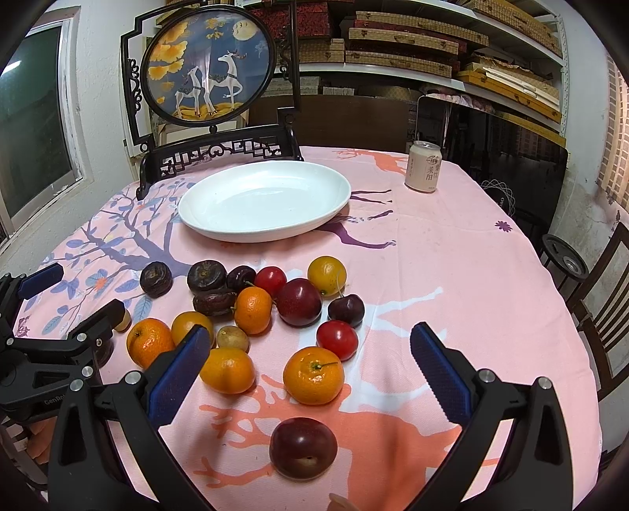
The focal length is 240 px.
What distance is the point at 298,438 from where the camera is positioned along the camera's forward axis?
4.01 inches

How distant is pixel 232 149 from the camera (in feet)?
1.664

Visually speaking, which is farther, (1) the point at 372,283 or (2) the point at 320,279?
(1) the point at 372,283

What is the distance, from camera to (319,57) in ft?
2.882

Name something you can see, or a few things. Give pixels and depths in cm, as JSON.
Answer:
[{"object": "mandarin", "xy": [313, 375], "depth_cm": 13.7}, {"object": "dark red plum", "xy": [304, 447], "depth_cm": 9.8}, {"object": "drink can", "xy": [423, 166], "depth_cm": 38.5}, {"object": "white plate", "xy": [220, 232], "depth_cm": 24.6}]

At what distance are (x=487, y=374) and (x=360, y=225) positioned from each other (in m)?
0.272

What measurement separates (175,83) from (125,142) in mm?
1078

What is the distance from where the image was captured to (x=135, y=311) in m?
0.205

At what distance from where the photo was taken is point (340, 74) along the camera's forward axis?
0.992 meters

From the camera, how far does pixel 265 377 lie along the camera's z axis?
16.4 cm

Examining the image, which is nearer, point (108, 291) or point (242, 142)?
point (108, 291)

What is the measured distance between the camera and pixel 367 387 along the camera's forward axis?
155 mm

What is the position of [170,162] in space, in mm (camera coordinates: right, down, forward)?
(-341, -227, 481)

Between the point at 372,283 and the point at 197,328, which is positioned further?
the point at 372,283

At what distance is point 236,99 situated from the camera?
1.434 feet

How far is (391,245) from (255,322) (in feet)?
0.619

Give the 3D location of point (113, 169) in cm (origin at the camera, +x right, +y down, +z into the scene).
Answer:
(-115.0, -50.6, 97.9)

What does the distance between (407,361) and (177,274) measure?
0.254 m
